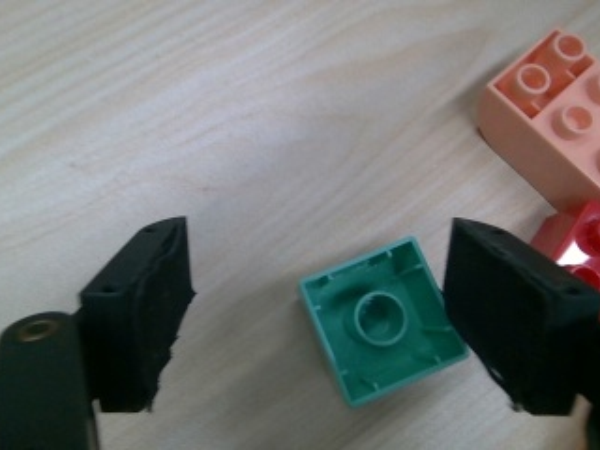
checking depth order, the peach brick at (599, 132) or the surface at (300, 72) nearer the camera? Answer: peach brick at (599, 132)
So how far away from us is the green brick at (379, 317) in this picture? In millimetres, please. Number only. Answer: 115
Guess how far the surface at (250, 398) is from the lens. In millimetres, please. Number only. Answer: 113
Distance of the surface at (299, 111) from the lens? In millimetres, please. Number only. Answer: 136
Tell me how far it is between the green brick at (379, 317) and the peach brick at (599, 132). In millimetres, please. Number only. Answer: 80
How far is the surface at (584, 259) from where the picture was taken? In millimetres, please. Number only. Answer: 107
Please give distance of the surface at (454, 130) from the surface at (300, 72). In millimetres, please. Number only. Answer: 55
